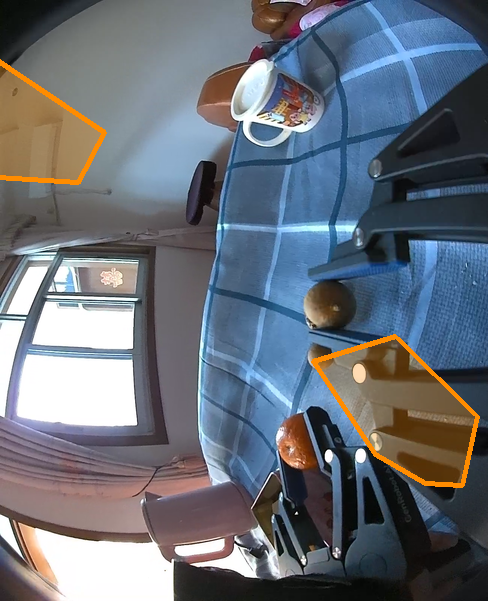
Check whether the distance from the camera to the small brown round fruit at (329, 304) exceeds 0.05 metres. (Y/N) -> Y
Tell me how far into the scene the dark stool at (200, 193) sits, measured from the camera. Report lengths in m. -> 1.73 metres
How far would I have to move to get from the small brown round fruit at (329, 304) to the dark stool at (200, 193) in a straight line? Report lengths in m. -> 1.95 metres
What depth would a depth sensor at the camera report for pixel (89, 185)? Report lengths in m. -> 1.64 metres
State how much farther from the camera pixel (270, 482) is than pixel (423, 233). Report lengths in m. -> 0.18 metres
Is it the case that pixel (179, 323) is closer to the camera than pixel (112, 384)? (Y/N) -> N
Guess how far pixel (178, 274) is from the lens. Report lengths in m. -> 2.01 metres
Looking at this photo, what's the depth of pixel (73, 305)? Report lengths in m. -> 1.44 metres
